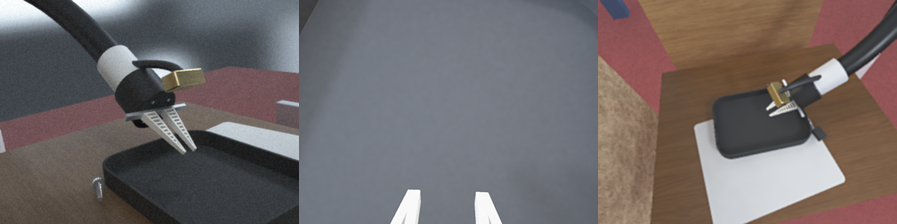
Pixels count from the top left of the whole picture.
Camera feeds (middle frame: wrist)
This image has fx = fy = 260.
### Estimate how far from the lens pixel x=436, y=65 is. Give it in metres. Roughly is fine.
0.16 m.

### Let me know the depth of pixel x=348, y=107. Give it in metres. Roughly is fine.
0.14 m.

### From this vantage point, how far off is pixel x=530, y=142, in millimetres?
150 mm.

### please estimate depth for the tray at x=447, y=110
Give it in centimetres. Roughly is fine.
15 cm.

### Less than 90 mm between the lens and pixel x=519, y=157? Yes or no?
No.

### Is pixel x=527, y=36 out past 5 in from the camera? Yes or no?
Yes.

